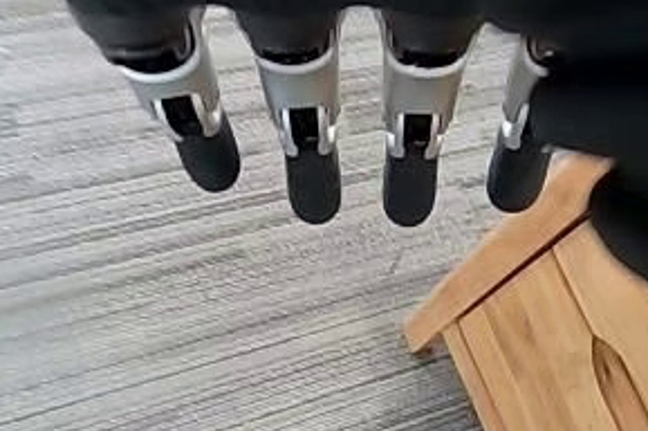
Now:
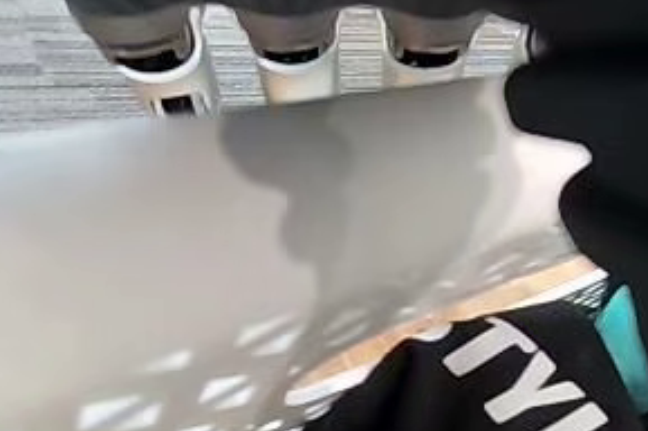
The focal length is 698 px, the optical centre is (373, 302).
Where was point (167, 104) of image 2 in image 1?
on the gripper
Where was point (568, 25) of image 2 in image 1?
on the gripper
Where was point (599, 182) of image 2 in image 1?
on the gripper
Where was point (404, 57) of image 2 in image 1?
on the gripper
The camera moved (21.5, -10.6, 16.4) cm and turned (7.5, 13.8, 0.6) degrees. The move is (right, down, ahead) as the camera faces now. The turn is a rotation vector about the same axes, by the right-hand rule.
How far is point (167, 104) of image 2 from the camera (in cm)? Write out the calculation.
In image 1: it moves with the camera, so can't triangulate
Estimated depth ≈ 13.3 cm
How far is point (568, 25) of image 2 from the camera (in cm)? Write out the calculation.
In image 1: it moves with the camera, so can't triangulate
Estimated depth ≈ 6.1 cm
